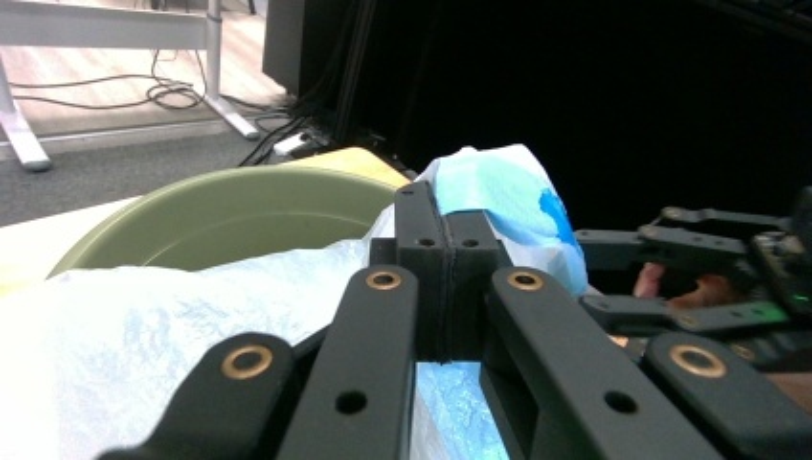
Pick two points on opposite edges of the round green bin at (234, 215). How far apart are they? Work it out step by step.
Physical size ≈ 16.6 cm
Edge pixels: (74, 245), (390, 186)
Apparent size = √((390 − 74)² + (245 − 186)²) = 321 px
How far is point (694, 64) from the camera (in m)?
0.970
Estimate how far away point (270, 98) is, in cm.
222.9
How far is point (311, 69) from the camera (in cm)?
184.5
